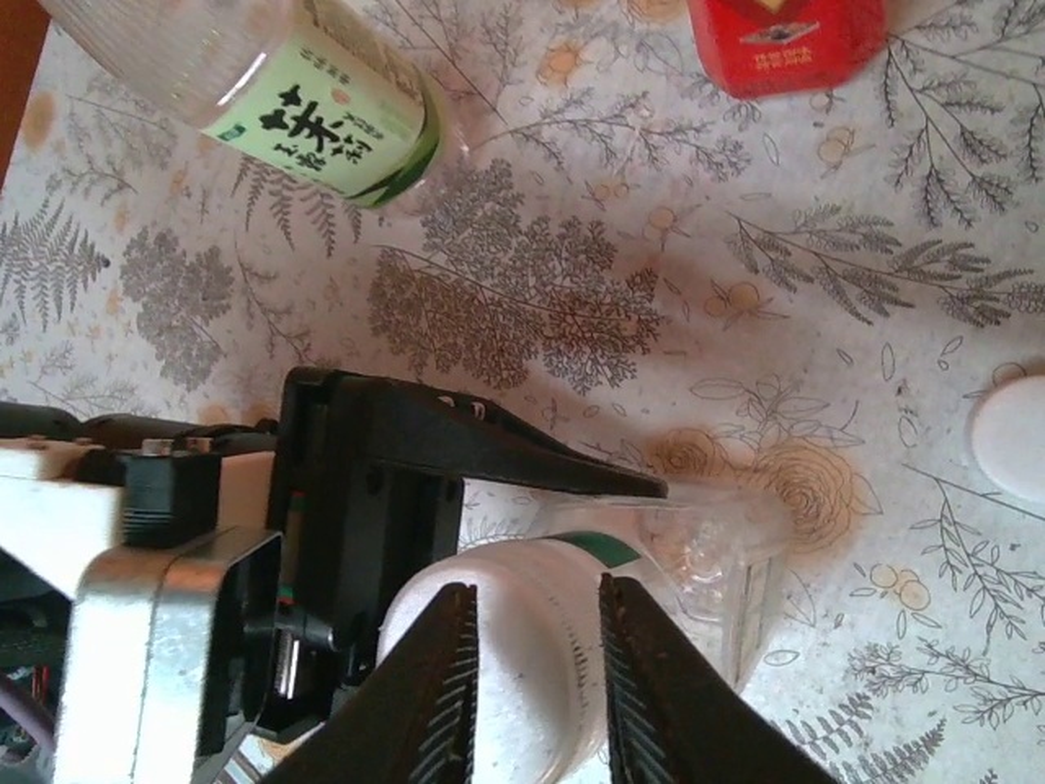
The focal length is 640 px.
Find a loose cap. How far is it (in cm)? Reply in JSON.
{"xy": [1009, 428], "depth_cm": 19.3}
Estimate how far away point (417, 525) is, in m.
0.21
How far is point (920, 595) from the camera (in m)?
0.21
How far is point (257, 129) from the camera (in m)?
0.22
